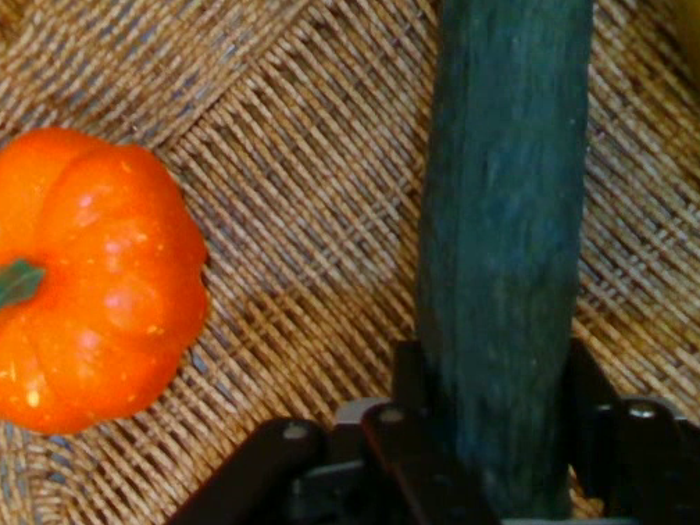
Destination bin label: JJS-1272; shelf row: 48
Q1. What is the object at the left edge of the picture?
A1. A small orange pumpkin

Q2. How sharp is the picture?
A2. Somewhat soft and grainy

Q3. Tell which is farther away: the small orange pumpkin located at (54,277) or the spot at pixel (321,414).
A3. The spot at pixel (321,414)

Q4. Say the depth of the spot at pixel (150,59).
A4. 25 centimeters

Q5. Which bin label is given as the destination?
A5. The destination bin label is JJS-1272.

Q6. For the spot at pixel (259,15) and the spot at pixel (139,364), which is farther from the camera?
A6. The spot at pixel (259,15)

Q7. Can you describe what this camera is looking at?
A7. A black gripper is holding a long dark green vegetable that looks like a cucumber over a woven, wicker-like surface. A small orange pumpkin with a green stem sits on the left, partly cut off by the edge of the photo.

